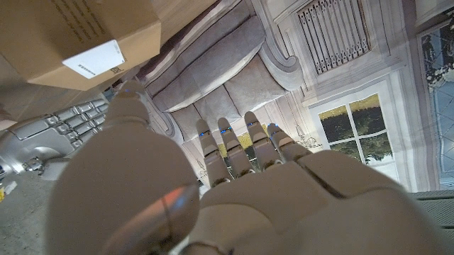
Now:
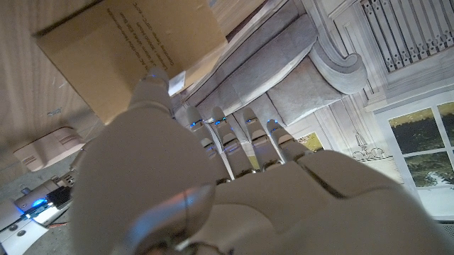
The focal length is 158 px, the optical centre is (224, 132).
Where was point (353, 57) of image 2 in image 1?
[293, 59]
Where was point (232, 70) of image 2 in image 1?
[192, 60]
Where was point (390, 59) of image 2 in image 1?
[318, 64]
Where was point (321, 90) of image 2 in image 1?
[269, 86]
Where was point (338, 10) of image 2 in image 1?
[281, 16]
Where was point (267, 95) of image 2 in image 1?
[224, 87]
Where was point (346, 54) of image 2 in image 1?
[287, 56]
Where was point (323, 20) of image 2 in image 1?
[269, 24]
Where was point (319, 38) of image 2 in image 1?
[267, 39]
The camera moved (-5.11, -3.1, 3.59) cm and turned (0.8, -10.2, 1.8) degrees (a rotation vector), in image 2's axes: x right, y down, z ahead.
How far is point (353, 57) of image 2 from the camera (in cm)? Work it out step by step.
In image 1: (293, 59)
Lens distortion: small, but non-square pixels can throw off triangulation
Depth by eye ≈ 43.8 cm
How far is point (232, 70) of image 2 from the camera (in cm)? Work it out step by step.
In image 1: (192, 60)
Lens distortion: small, but non-square pixels can throw off triangulation
Depth by eye ≈ 59.6 cm
